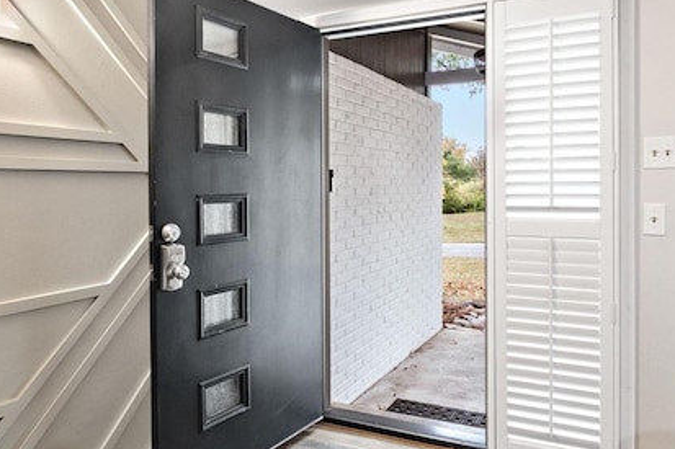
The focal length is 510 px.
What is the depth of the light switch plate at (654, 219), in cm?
211.5
